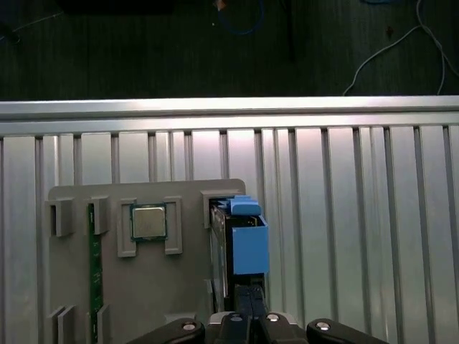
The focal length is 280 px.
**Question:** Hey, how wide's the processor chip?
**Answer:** From the image, the width of the processor chip is estimated at 3.4 cm.

